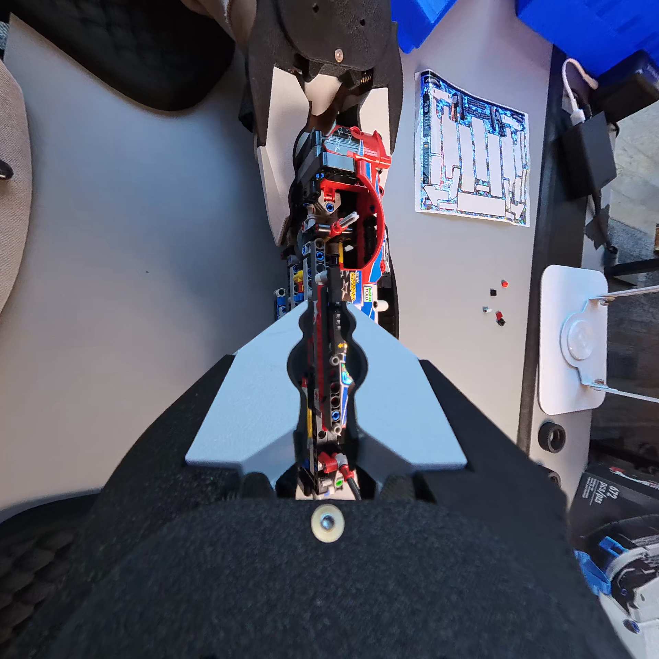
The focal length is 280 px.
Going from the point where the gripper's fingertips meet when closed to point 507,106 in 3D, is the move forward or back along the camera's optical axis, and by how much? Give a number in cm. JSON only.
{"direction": "forward", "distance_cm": 23.0}

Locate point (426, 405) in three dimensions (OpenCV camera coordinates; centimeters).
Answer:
(2.7, 2.1, 7.7)

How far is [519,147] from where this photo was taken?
1.278 ft

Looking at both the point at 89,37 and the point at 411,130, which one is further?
the point at 411,130

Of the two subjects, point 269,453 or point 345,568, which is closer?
point 345,568

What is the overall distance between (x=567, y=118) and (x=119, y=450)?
2.356 feet

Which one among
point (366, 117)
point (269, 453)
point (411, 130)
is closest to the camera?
point (269, 453)

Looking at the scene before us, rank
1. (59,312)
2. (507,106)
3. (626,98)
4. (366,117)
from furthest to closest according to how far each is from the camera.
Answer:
(626,98), (507,106), (59,312), (366,117)

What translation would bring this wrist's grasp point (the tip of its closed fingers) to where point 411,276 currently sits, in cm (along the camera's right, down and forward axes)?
(9.7, -4.9, 17.6)

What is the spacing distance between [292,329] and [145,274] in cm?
19.2

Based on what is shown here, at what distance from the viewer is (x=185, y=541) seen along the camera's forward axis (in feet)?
0.154

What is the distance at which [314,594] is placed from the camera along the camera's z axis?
0.042 metres

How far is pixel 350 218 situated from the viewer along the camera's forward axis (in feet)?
0.531

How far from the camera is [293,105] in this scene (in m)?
0.170

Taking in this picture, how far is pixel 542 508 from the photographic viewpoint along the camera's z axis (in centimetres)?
5.5

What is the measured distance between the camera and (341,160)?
0.158 metres

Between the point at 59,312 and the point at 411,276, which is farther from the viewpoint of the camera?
the point at 411,276

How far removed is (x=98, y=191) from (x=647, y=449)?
2994 millimetres

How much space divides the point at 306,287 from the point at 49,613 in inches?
6.57

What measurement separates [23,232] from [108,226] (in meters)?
0.052

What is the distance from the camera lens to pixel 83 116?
0.216 m

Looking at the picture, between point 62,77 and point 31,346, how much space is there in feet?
0.675

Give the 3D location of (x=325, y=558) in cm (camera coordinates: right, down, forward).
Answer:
(-0.1, 3.8, 4.5)

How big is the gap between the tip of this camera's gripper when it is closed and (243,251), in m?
0.147

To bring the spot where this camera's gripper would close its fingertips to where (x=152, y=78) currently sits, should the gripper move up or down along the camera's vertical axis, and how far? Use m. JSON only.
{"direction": "up", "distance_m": 0.184}

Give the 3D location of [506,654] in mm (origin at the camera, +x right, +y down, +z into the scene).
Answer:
(24, 43, 37)

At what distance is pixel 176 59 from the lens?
0.734ft
